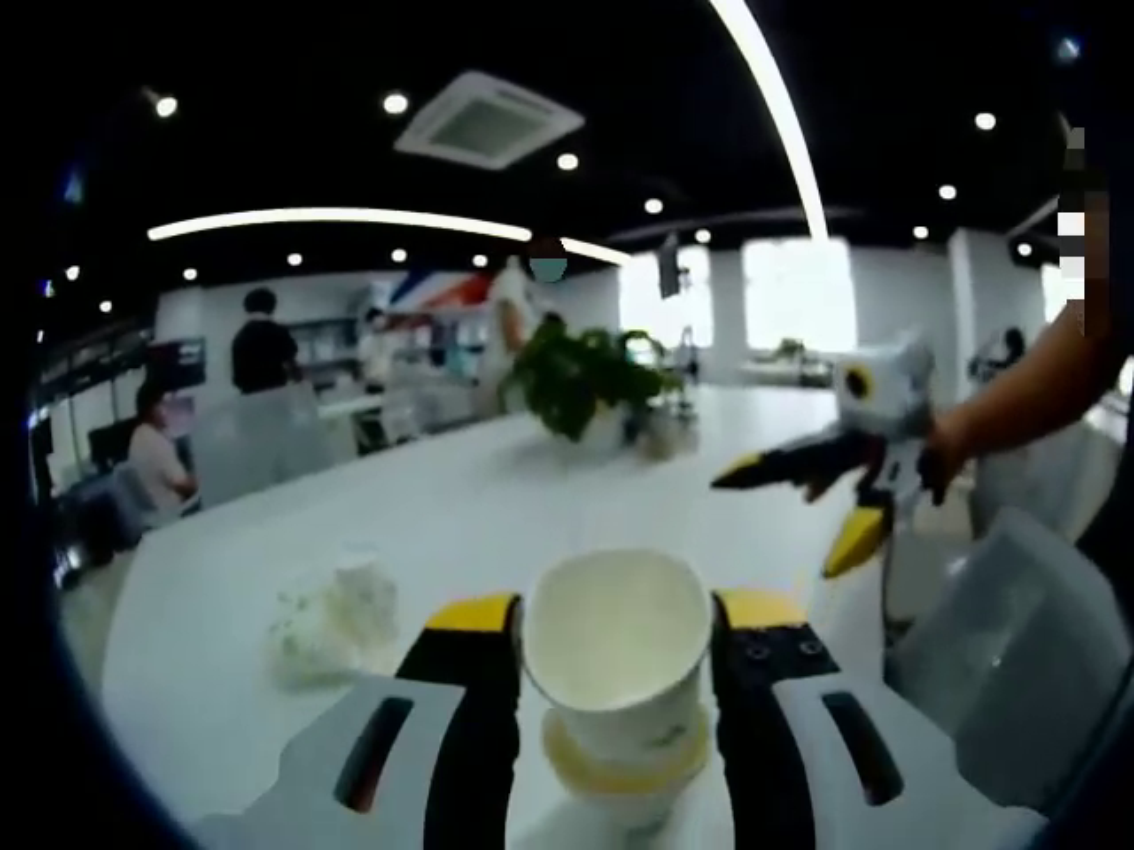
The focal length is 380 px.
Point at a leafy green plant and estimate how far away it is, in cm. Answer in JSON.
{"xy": [569, 376], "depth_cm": 71.0}
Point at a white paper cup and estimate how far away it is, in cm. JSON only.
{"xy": [624, 659], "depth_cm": 8.7}
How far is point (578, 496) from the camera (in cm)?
63.2
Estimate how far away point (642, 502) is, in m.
0.597
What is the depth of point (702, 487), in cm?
63.1
